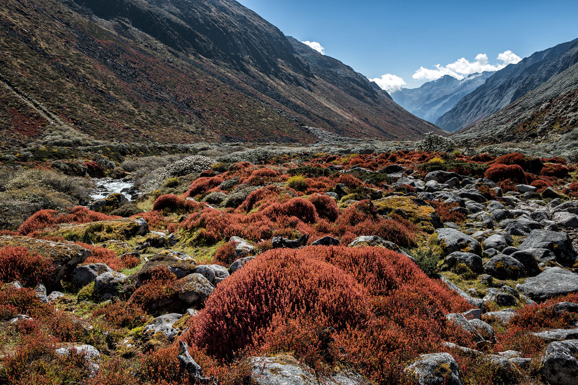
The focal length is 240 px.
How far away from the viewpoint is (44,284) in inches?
213

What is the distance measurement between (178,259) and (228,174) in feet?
50.8

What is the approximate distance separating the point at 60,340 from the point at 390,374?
5.09m

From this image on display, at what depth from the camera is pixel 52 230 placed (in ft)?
30.3

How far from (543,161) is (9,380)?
29.2 metres

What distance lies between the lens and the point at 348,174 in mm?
16172

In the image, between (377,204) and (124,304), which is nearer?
(124,304)

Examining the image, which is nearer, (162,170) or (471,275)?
(471,275)

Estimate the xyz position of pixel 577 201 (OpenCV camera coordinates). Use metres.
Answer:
(12.08, 0.40, 9.96)

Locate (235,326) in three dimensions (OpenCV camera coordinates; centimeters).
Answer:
(-87, 219, 388)

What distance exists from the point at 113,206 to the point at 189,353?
15.0 meters

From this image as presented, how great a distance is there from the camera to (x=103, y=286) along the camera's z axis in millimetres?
5586

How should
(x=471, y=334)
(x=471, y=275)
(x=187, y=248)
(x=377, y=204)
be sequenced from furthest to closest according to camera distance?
1. (x=377, y=204)
2. (x=187, y=248)
3. (x=471, y=275)
4. (x=471, y=334)

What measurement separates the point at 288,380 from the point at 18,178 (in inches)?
885

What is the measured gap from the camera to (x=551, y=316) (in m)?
4.28

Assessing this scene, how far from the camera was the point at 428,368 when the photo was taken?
3.11m

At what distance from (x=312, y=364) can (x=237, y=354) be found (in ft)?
3.60

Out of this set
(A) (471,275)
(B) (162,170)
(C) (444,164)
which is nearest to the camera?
(A) (471,275)

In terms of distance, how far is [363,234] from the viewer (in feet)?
27.7

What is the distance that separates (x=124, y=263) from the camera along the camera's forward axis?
7207mm

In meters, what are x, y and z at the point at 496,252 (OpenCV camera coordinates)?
(6.38, 1.84, 7.30)

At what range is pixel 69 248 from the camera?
6.32 metres
